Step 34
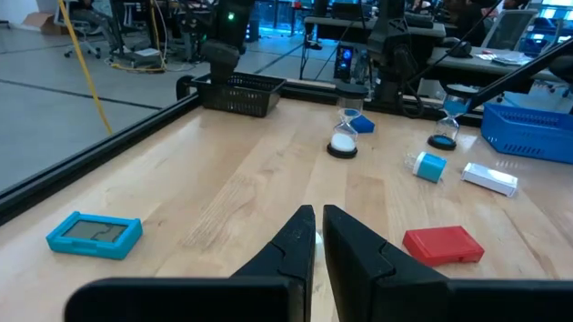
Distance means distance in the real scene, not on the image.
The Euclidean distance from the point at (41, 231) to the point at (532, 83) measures 113.5cm.
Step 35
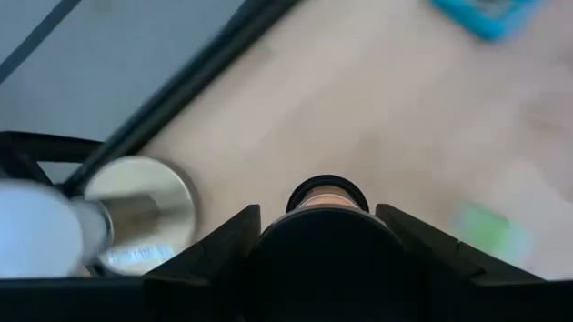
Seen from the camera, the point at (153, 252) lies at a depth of 23.3cm.
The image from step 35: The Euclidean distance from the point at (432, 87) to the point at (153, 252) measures 25.2cm.
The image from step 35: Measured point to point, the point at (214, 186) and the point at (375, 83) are 15.5cm apart.
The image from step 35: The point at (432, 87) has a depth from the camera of 22.2cm.
